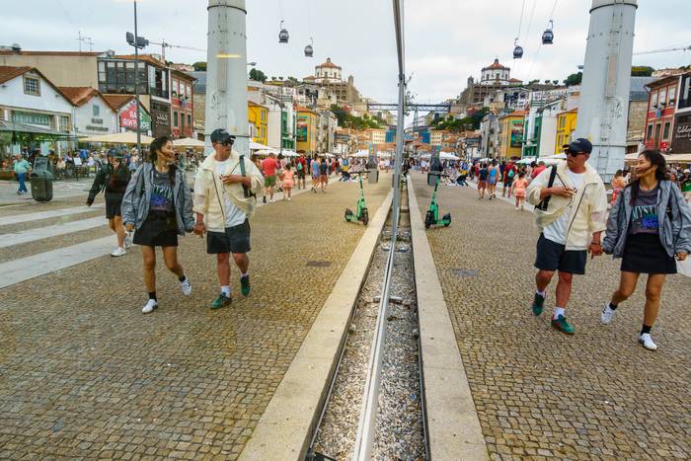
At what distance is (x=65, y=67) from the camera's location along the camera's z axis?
40688mm

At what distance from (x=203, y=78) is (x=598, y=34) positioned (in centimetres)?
5765

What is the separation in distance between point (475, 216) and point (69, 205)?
40.1 feet

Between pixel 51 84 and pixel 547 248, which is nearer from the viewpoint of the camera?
pixel 547 248

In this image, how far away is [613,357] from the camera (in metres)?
3.92

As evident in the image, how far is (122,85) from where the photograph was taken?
41.3 meters

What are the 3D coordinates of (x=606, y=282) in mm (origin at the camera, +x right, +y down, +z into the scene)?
(3653, 732, 6492)

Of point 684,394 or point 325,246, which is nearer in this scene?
point 684,394

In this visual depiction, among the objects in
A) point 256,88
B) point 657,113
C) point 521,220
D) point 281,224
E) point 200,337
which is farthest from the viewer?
point 256,88

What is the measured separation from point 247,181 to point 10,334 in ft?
8.12

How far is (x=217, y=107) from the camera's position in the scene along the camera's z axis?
10.7m

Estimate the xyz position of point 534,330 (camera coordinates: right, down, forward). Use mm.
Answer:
(1846, 974, 4531)

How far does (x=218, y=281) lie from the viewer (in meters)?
5.95

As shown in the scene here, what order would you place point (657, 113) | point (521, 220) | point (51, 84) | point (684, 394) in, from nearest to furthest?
point (684, 394) < point (521, 220) < point (51, 84) < point (657, 113)

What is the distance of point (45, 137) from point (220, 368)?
29.0m

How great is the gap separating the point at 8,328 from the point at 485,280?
5462 mm

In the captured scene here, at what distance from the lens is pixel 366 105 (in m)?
18.5

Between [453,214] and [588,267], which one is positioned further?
[453,214]

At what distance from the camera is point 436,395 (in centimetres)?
316

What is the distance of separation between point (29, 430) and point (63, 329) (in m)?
1.73

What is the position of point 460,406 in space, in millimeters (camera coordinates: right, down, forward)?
(748, 1143, 3018)

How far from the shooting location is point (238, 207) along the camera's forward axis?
4.78 metres

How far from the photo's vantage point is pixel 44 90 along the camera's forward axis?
2908cm
